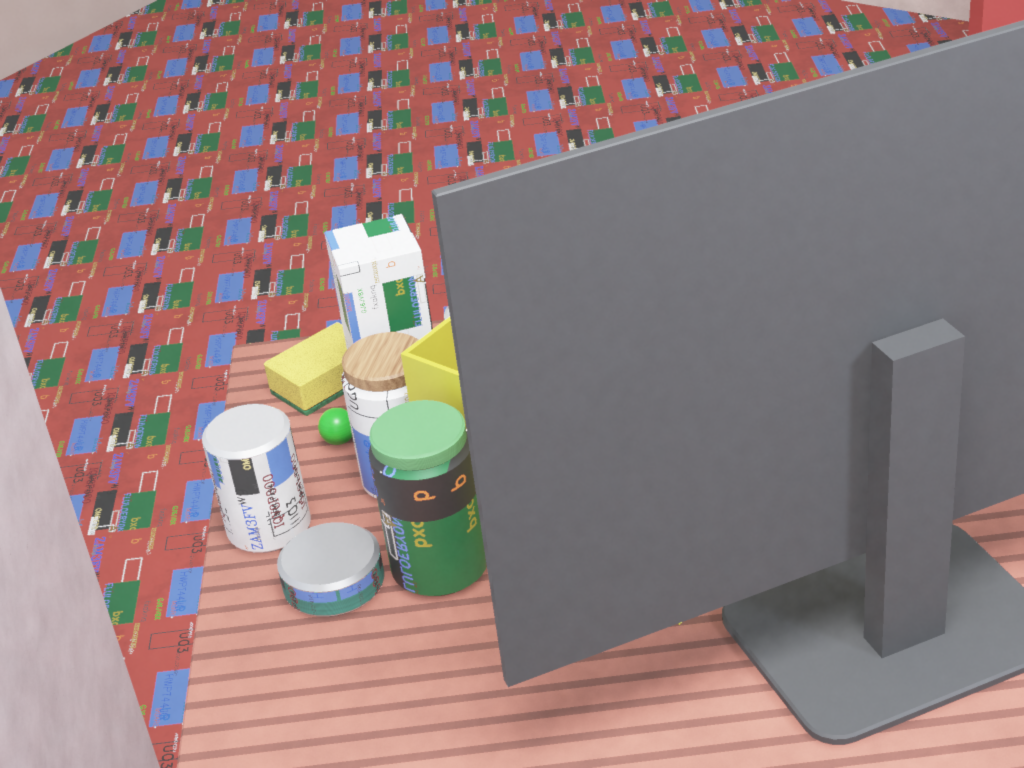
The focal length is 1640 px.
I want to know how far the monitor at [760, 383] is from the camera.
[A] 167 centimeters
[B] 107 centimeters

[B]

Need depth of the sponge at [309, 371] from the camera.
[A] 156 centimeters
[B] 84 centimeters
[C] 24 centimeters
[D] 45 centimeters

[A]

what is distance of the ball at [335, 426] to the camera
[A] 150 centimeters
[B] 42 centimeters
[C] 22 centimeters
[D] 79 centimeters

[A]

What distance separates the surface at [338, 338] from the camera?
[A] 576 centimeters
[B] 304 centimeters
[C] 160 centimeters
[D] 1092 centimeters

[C]

